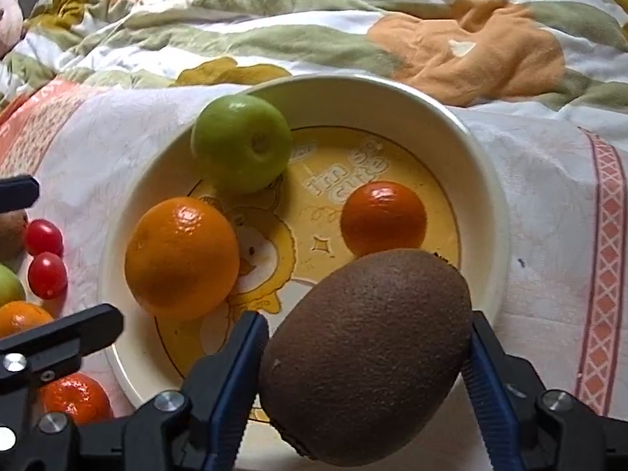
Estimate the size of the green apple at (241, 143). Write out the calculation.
Physical size ≈ 5.1 cm
Edges: (241, 93), (241, 193)
Size in pixels = 193 − 93 = 100 px
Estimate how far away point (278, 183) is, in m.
0.23
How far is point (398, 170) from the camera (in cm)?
21.1
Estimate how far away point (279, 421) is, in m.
0.10
